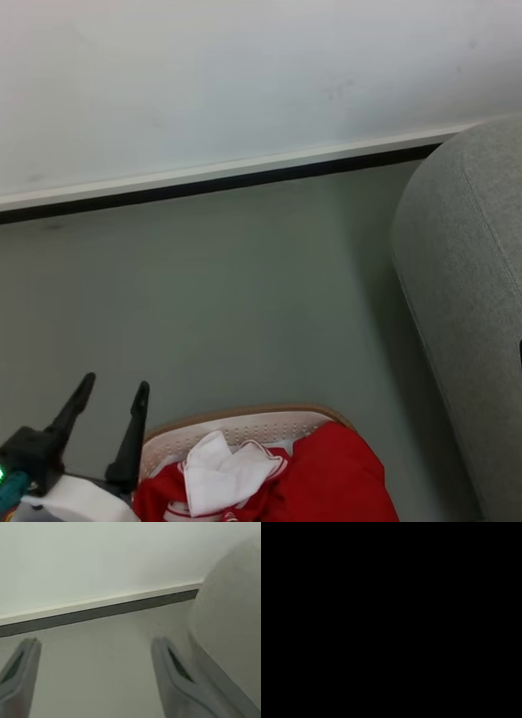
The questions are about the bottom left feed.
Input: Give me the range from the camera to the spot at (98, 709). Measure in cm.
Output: Roughly 56.5 cm from the viewpoint.
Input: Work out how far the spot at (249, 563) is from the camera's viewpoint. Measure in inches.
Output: 19.9 in or so.
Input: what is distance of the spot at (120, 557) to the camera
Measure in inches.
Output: Its depth is about 27.1 in.
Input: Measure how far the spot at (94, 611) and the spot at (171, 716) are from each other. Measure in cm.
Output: Approximately 68.0 cm.
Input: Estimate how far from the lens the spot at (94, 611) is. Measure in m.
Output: It's about 0.756 m away.
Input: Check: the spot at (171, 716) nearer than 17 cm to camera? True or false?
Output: true
